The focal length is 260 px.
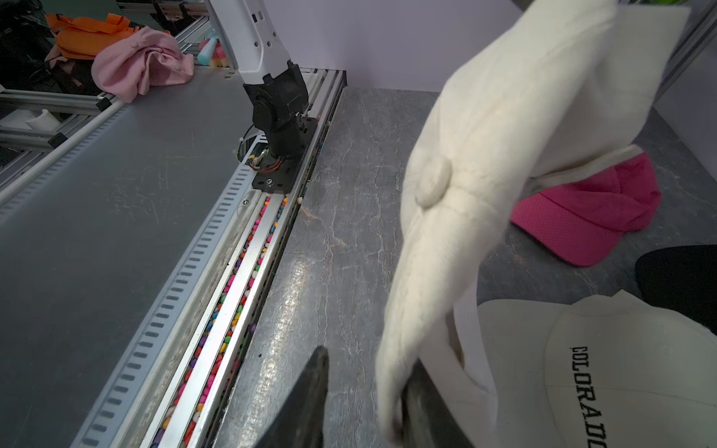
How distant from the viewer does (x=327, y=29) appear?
0.617 metres

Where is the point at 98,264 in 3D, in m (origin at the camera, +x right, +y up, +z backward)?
(-0.384, -0.056, -0.382)

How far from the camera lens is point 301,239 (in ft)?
1.302

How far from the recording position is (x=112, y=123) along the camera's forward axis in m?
0.572

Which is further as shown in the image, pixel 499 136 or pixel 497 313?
pixel 497 313

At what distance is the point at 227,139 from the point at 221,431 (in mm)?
468

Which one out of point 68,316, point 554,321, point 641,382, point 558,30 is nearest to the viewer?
point 558,30

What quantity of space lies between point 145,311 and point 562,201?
0.609m

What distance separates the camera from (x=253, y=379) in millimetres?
296

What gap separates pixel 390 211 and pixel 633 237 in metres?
0.367

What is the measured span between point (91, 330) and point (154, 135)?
384mm

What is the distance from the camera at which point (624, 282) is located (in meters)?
0.344

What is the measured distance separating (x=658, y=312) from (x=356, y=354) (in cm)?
29.4

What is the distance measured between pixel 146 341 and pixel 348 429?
267mm

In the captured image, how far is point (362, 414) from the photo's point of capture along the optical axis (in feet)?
0.902

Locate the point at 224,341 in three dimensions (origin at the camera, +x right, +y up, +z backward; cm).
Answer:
(-16.8, -13.7, -32.6)

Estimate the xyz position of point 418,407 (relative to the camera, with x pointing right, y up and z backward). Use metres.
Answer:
(0.015, -0.044, -0.067)

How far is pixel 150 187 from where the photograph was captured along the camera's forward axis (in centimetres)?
46.3

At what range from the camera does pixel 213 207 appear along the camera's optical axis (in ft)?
1.431

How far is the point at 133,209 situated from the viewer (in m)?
0.437

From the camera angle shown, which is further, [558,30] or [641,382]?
[641,382]

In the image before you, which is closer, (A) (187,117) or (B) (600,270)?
(B) (600,270)

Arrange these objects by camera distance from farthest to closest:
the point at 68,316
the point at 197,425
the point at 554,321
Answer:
the point at 68,316 > the point at 554,321 > the point at 197,425
